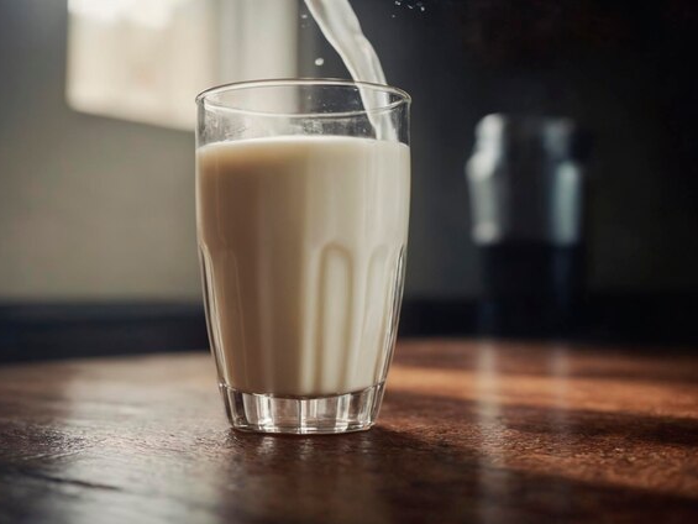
- the glass of milk at (303, 247) width across (inches): 2.8
- larger object (the glass of milk at (303, 247) vs the glass rim at (303, 83)): glass of milk
- the glass base at (303, 412) end-to-end length (inches): 2.1
- depth to the glass rim at (303, 83) (inches): 18.3
